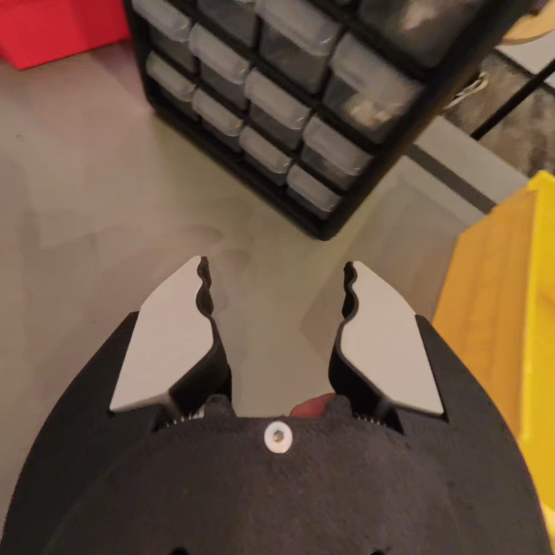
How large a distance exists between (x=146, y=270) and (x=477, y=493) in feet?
0.750

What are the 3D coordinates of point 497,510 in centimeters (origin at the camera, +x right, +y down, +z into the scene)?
(4.1, 4.3, 4.3)

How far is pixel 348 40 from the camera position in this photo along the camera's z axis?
13.6 centimetres

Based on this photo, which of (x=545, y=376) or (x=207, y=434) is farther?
(x=545, y=376)

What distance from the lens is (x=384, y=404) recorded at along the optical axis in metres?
0.060

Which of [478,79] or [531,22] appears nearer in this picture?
[531,22]

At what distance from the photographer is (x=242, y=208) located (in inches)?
10.12

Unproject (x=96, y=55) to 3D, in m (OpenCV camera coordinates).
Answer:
(-0.225, -0.275, 0.289)

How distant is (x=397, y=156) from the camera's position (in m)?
0.157

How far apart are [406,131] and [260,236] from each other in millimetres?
152

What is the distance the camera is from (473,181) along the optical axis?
39.4 centimetres

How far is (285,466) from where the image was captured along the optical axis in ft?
0.148

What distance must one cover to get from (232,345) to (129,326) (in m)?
0.128

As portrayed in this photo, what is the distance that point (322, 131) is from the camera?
6.97 inches

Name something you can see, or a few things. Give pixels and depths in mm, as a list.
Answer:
- table (90, 195): 219 mm

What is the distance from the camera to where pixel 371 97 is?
5.50 inches

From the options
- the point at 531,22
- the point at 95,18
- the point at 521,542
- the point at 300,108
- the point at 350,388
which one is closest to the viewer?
the point at 521,542

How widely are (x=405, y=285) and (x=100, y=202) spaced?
13.04 inches
